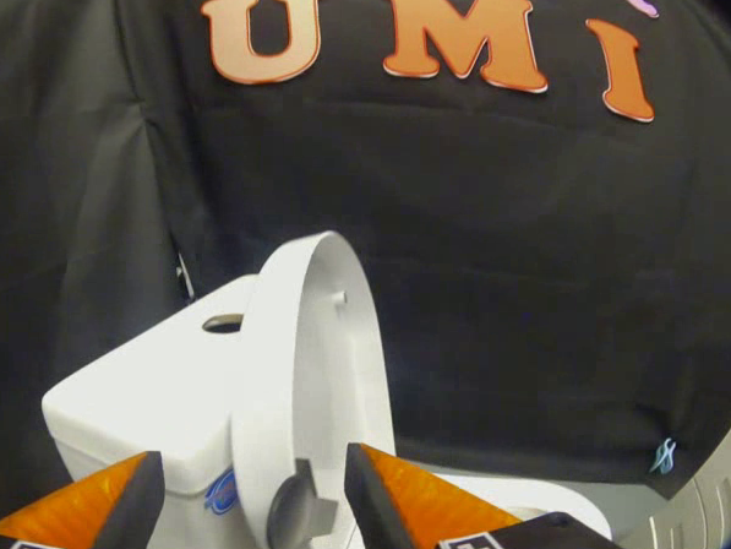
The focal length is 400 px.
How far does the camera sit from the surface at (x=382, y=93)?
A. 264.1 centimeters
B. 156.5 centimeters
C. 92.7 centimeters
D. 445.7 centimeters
C
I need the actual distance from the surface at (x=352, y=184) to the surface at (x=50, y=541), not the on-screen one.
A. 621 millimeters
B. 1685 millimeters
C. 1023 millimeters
C
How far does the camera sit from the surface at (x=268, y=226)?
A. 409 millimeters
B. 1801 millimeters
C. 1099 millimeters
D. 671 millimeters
C
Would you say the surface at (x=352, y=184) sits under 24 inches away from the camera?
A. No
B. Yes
A
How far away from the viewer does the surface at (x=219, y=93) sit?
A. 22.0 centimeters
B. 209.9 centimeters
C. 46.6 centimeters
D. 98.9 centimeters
D
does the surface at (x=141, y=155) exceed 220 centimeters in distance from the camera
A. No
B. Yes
A
